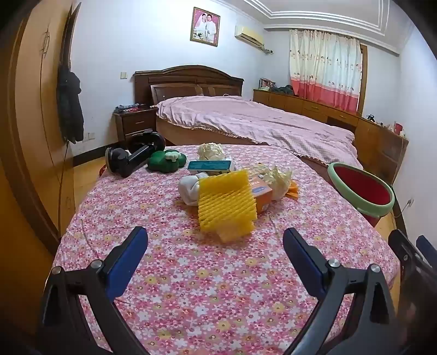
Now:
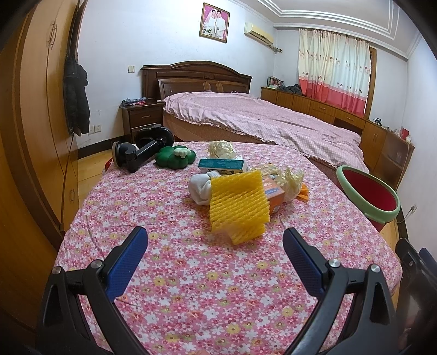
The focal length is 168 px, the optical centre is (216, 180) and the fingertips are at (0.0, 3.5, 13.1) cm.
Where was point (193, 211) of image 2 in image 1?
[184, 212]
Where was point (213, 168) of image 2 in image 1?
[202, 170]
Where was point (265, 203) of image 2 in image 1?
[251, 200]
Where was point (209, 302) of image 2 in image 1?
[199, 299]
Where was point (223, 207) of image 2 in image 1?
[210, 206]
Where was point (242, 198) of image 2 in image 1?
[229, 197]
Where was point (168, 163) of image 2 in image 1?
[160, 167]
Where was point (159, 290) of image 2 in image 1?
[151, 288]
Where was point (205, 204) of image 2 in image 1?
[195, 205]
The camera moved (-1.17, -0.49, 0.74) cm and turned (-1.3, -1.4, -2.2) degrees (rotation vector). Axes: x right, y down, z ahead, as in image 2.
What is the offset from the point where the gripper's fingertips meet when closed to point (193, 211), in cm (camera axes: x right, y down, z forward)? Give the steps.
Same point in image 1: (184, 212)
Lens distortion: small
With the camera's turn undone = (184, 212) rotated by (1.3, 1.4, 2.2) degrees = (187, 207)
Parallax in x = 187 - 193 = -6 px, too small to triangulate
Depth by eye ≈ 25.8 cm
Right of the camera = (x - centre x) * depth / focal length = (193 - 216) * 25.8 / 168 = -3.5 cm
Down from the camera = (y - centre y) * depth / focal length = (211 - 180) * 25.8 / 168 = 4.8 cm
Offset = (right, down, depth) - fingertips = (-3.5, 4.8, 25.8) - (0.0, 3.5, 13.1) = (-3.5, 1.3, 12.7) cm
Would closing now pinch that exact spot? no
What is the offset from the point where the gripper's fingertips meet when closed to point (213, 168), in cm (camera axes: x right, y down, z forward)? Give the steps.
Same point in image 1: (202, 170)
Lens distortion: small
With the camera's turn undone = (202, 170) rotated by (1.3, 1.4, 2.2) degrees = (207, 166)
Parallax in x = 207 - 213 = -6 px, too small to triangulate
Depth by eye ≈ 28.6 cm
Right of the camera = (x - centre x) * depth / focal length = (213 - 216) * 28.6 / 168 = -0.5 cm
Down from the camera = (y - centre y) * depth / focal length = (168 - 180) * 28.6 / 168 = -2.0 cm
Offset = (right, down, depth) - fingertips = (-0.5, -2.0, 28.6) - (0.0, 3.5, 13.1) = (-0.5, -5.5, 15.5) cm
Would closing now pinch that exact spot? no
